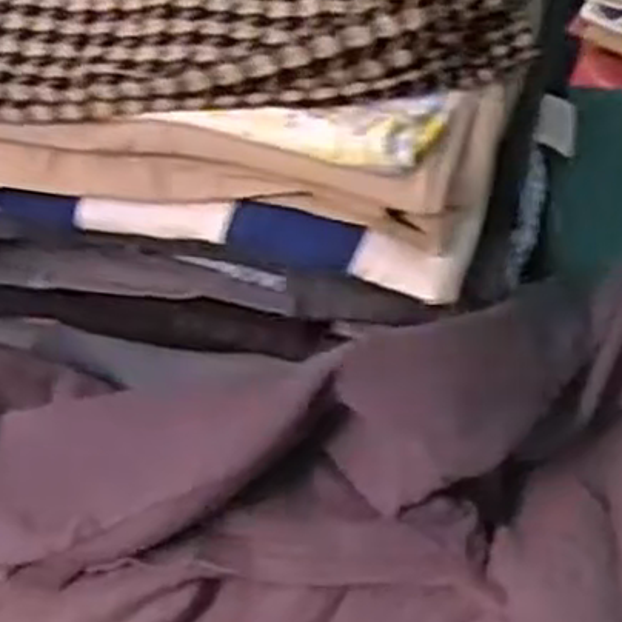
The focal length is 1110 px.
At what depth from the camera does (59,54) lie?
1.472ft

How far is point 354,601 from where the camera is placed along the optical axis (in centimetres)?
50.6

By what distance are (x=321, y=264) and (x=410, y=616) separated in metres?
0.17

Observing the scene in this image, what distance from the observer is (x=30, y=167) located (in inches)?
18.09

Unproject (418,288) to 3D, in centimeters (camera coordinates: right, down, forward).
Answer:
(4.4, -0.9, 45.5)

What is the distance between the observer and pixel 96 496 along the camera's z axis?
0.53m

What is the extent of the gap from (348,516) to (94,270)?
0.17 m

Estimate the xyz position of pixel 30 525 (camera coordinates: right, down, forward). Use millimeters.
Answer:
(-132, 101, 519)

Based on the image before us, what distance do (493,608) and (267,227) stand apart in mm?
203

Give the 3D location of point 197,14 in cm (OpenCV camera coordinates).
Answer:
(-4.5, -11.7, 44.8)

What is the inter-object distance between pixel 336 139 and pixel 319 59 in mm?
30

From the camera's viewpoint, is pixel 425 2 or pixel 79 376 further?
pixel 79 376

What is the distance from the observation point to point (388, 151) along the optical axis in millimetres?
416

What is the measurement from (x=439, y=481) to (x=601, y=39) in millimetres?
817

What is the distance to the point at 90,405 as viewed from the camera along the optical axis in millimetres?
576

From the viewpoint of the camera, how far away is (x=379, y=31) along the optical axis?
0.42 metres

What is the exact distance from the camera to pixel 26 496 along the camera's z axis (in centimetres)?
53.5

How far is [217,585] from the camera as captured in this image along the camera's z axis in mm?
520

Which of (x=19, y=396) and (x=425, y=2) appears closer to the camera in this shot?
(x=425, y=2)

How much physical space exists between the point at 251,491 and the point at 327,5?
22.1cm
